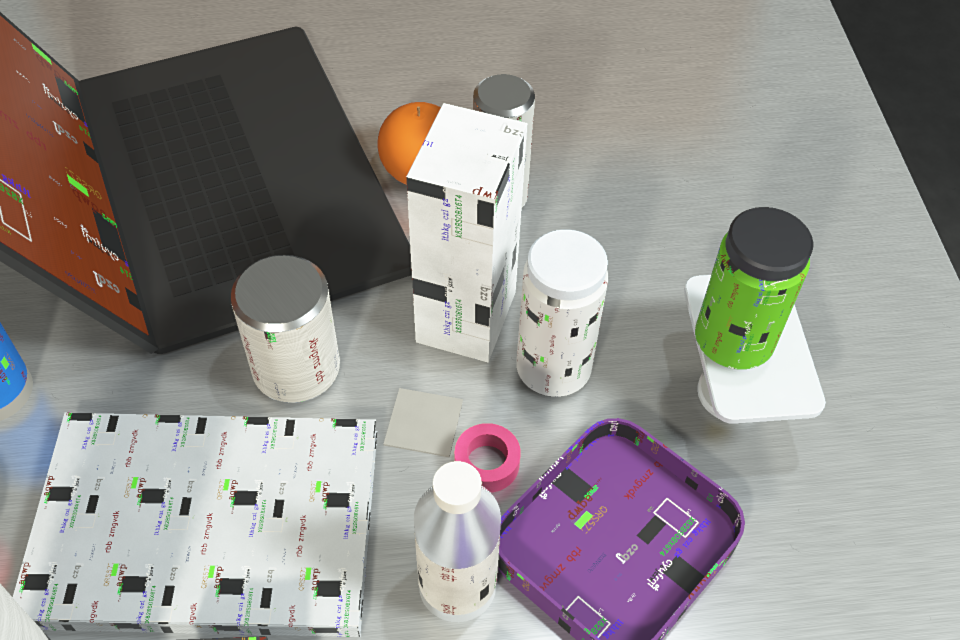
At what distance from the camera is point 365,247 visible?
3.197 ft

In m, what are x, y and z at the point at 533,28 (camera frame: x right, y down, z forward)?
(0.058, -0.318, 1.174)

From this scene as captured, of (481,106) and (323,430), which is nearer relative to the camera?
(323,430)

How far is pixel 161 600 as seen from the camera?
0.771 m

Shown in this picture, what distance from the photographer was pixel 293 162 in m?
1.035

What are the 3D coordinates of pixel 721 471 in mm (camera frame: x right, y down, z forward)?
(193, 121, 860)

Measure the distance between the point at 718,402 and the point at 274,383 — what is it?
349 millimetres

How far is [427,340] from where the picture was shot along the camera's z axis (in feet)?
3.018

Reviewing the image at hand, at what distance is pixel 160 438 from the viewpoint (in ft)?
2.783

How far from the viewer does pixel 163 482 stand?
32.51 inches

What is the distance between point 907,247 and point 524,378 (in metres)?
0.393

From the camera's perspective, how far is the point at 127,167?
102.8 centimetres

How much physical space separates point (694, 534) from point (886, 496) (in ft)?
0.527

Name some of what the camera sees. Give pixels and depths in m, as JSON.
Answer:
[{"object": "can", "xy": [286, 327], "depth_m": 0.805}, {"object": "jar", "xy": [561, 311], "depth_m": 0.796}]

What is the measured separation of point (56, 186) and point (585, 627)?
22.03 inches

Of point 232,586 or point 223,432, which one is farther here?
point 223,432

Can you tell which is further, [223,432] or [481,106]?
[481,106]

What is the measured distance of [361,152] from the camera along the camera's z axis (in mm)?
1044
